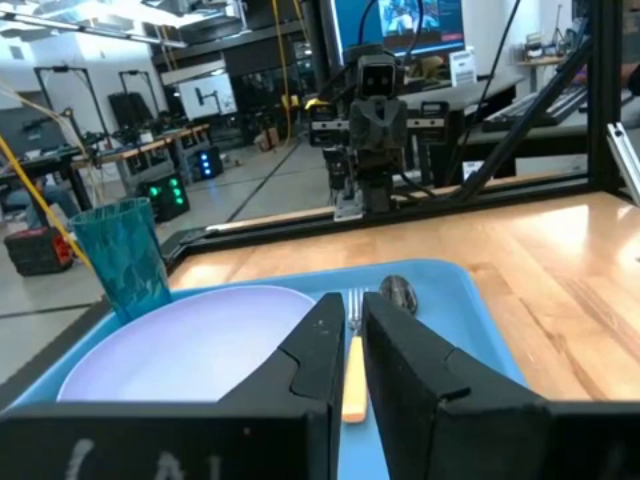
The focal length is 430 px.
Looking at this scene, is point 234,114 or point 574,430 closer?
point 574,430

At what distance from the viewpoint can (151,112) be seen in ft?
19.024

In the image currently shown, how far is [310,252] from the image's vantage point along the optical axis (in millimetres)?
702

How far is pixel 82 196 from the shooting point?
4.439 metres

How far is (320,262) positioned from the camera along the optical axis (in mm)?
659

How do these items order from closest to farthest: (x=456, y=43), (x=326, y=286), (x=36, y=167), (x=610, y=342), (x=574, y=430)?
(x=574, y=430) → (x=610, y=342) → (x=326, y=286) → (x=456, y=43) → (x=36, y=167)

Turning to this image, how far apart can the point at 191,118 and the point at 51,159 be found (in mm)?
2262

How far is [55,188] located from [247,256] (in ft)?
14.926

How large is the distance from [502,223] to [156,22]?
620.3 centimetres

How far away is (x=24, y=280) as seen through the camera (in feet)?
12.218

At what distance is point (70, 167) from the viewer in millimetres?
4258

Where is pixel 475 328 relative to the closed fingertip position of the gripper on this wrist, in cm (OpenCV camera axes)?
(13.7, 6.3, 29.5)

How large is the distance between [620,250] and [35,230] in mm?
4336

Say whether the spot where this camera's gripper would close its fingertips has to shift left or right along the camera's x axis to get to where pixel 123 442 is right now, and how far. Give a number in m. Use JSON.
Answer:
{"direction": "left", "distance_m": 0.024}

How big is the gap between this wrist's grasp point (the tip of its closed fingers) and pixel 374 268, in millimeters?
439

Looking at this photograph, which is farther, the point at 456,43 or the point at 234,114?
the point at 234,114

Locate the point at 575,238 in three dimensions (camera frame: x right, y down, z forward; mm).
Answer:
(333, -3, 565)

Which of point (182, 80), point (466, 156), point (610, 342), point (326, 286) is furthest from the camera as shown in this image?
point (182, 80)

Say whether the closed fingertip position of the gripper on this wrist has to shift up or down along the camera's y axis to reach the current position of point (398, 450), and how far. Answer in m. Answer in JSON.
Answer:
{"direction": "down", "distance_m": 0.018}

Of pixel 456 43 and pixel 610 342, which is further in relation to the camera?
pixel 456 43

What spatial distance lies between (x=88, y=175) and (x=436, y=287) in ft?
15.393

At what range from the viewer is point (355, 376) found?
0.377 meters

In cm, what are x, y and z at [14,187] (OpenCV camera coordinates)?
(-292.0, -50.3, 403.3)

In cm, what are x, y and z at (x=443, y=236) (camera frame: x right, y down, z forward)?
(18.6, -0.5, 65.7)

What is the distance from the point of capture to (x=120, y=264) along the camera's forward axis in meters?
0.490

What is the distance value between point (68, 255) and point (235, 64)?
11.302ft

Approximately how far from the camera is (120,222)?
0.477m
